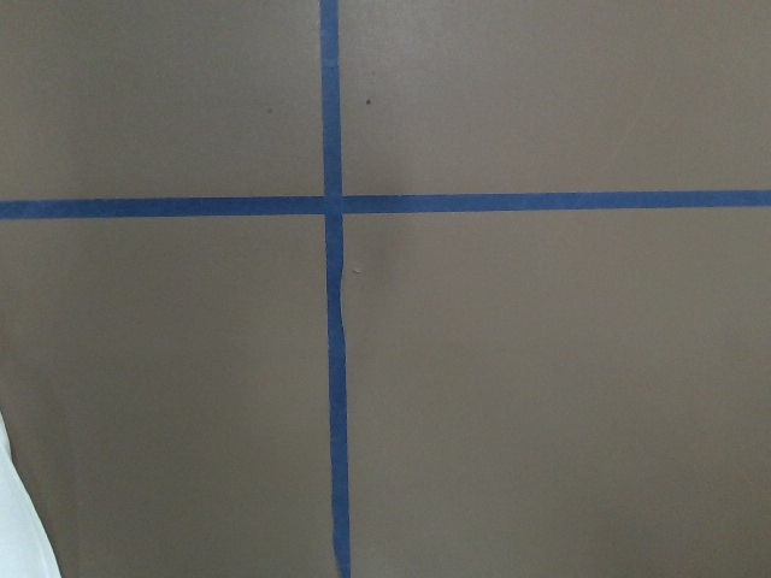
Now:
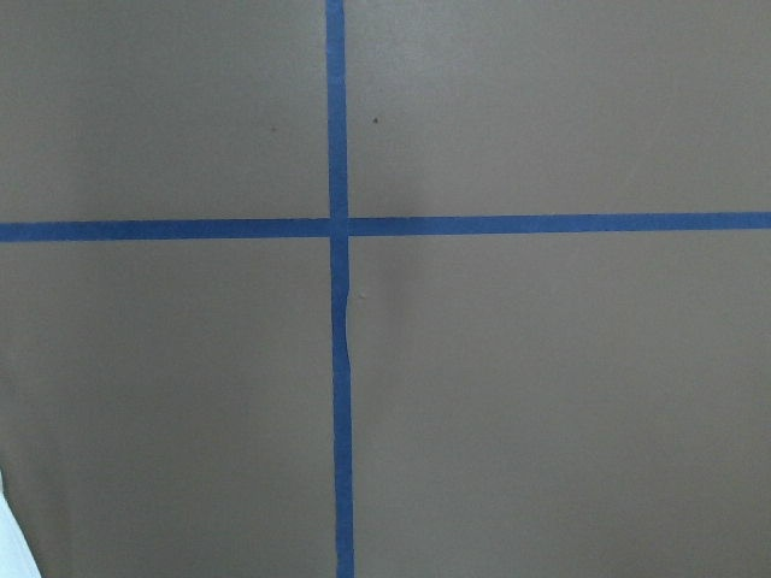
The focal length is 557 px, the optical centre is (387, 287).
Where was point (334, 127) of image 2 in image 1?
[328, 107]
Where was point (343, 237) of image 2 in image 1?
[338, 215]
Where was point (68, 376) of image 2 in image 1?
[71, 349]
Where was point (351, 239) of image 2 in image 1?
[345, 216]
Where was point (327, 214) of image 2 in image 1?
[321, 193]
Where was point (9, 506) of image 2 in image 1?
[15, 475]
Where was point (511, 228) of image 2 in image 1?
[499, 206]
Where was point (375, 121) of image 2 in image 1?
[368, 102]
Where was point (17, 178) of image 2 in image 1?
[20, 157]
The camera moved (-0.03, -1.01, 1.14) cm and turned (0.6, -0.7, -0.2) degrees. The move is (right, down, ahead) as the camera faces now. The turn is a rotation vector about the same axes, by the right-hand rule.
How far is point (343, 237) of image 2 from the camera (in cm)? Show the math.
Match in image 1: (338, 215)
Lens distortion: small
With the camera's turn undone = (338, 215) rotated by (-0.6, 0.7, 0.2) degrees = (345, 221)
Disparity in y = 221 - 237 = -16 px
Pixels from centre = 221 - 287 = -66 px
Depth = (focal length * move down - pixels from centre * move ahead) / disparity = (557 * (-1.01) - (-66) * 1.14) / (-16) = (-562.57 - (-75.24)) / (-16) = -487.33 / (-16) = 30.5 cm
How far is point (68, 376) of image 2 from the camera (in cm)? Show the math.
Match in image 1: (71, 349)
Lens distortion: small
With the camera's turn undone = (71, 349) rotated by (-0.6, 0.7, 0.2) degrees = (79, 353)
Disparity in y = 353 - 376 = -23 px
Pixels from centre = 353 - 287 = 66 px
Depth = (focal length * move down - pixels from centre * move ahead) / disparity = (557 * (-1.01) - 66 * 1.14) / (-23) = (-562.57 - 75.24) / (-23) = -637.81 / (-23) = 27.7 cm
